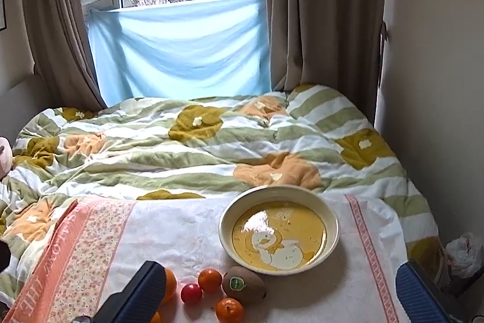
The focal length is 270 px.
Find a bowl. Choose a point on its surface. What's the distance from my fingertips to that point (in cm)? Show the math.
Where the fingertips would meet: pixel (282, 262), depth ≈ 12.9 cm
Bowl: pixel (285, 193), depth ≈ 52.2 cm
Ahead = object depth − fingertip depth = 52.2 − 12.9 = 39.3 cm
Right of the fingertips ≈ 0.9 cm
Down from the fingertips ≈ -2.4 cm
Distance = √(ahead² + right² + down²) = √(39.3² + 0.9² + (-2.4)²) = 39.4 cm
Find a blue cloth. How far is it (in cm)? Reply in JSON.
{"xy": [199, 48], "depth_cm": 142.9}
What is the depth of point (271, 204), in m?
0.521
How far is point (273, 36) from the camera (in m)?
1.236
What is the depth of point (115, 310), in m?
0.072
